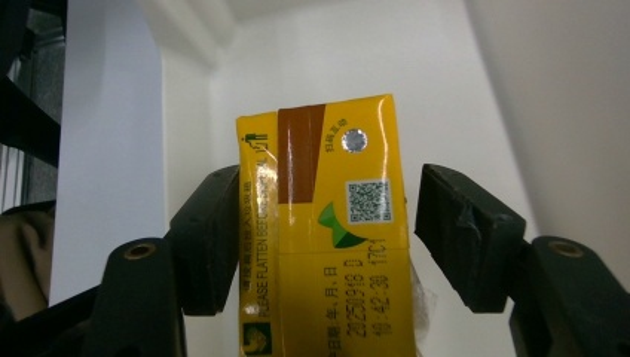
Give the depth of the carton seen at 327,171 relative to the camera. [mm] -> That's 74mm.
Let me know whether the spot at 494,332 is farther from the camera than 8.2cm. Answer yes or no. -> Yes
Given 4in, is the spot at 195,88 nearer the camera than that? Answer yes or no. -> No
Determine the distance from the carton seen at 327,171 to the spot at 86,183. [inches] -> They're about 8.2in apart.
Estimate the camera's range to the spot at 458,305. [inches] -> 6.3in, roughly.
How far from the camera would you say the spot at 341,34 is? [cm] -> Maybe 20.7cm.
